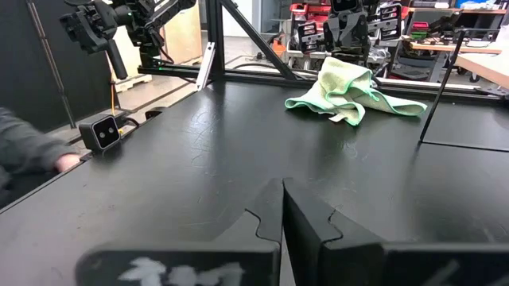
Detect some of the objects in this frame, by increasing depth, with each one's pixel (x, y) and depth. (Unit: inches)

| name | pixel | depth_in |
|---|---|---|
| wooden desk | [488, 67] | 11.9 |
| wooden crate | [182, 35] | 149.4 |

